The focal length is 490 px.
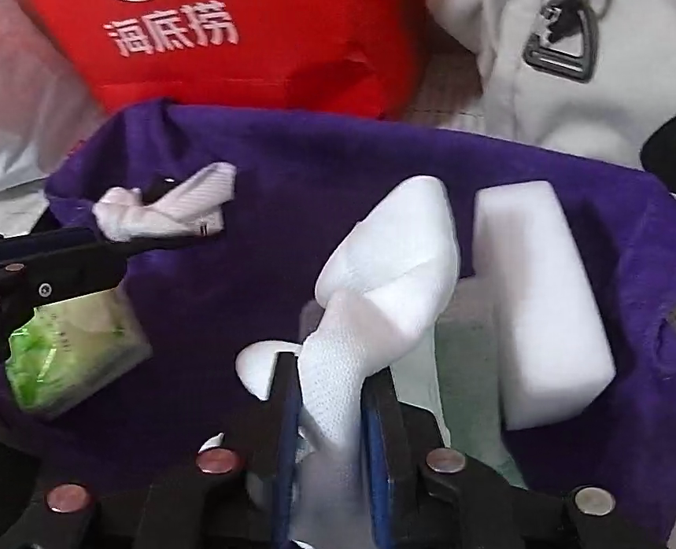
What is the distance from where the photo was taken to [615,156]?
7.29 inches

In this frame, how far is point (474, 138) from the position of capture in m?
0.21

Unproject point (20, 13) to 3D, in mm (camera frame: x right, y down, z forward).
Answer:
(-258, -207, 288)

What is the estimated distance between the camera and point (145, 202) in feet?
0.94

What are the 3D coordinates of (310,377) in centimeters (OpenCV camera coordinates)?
(-0.6, 2.2, 10.4)

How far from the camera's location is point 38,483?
8.02 inches

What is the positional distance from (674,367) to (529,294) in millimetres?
60

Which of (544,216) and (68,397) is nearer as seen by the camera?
(544,216)

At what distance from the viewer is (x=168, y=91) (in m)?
0.28

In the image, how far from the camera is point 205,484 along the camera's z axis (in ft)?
0.23

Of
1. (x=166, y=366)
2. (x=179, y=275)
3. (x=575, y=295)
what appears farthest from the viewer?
(x=179, y=275)

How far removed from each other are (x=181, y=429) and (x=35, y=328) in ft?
0.31

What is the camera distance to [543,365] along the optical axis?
136 millimetres

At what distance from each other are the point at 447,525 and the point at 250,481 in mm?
33

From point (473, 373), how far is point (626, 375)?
57 mm

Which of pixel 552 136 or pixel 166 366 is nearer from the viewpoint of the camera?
pixel 552 136

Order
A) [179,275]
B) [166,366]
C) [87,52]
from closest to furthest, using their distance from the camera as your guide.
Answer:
1. [166,366]
2. [179,275]
3. [87,52]

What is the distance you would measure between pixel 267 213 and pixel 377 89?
0.291 ft

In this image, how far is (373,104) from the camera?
9.62 inches

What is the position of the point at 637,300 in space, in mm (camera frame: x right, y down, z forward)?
(109, 11, 153)

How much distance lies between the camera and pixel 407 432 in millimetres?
90

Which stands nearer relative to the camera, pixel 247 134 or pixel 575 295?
pixel 575 295

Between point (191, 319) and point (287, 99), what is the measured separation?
0.422ft
